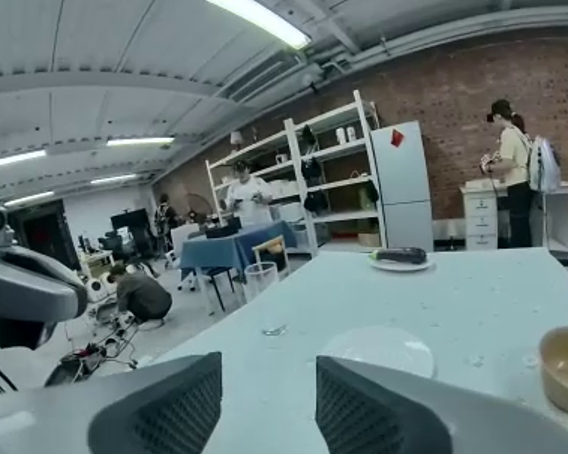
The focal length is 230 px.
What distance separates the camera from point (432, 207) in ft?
8.797

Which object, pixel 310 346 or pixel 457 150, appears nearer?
pixel 310 346

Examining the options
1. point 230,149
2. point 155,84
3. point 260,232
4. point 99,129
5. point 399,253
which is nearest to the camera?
point 399,253

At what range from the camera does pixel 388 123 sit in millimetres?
2780

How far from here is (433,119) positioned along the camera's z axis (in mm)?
2437

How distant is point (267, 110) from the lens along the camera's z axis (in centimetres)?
375.8

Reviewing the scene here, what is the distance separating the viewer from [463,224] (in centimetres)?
234.3

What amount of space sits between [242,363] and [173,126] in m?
4.840

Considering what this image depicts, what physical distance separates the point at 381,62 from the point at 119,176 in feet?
19.438

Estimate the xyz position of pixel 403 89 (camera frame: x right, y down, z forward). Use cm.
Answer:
(155.5, -179.3, 255.3)

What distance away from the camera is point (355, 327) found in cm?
36.5

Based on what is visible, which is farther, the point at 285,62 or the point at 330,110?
the point at 330,110

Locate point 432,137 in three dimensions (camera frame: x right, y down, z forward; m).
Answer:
(1.847, -1.138, 2.499)

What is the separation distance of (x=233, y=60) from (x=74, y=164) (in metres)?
4.234

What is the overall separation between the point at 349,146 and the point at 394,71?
131.8cm

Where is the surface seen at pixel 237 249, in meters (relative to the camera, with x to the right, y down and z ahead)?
(-0.323, 0.155, 1.543)

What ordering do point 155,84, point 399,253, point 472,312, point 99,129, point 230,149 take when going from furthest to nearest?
1. point 230,149
2. point 99,129
3. point 155,84
4. point 399,253
5. point 472,312

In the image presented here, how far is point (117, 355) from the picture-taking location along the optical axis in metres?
1.498

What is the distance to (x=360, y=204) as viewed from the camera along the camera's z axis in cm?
321.9

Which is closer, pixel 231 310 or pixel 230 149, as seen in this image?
pixel 231 310

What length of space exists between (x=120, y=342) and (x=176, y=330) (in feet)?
1.933

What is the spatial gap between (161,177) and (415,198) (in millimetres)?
5667

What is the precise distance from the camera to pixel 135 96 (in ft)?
8.709
